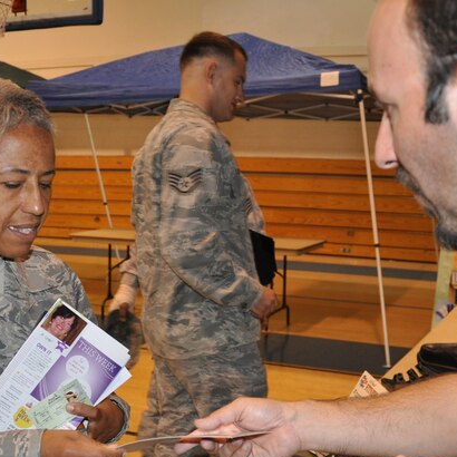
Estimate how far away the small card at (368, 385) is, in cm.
240.7
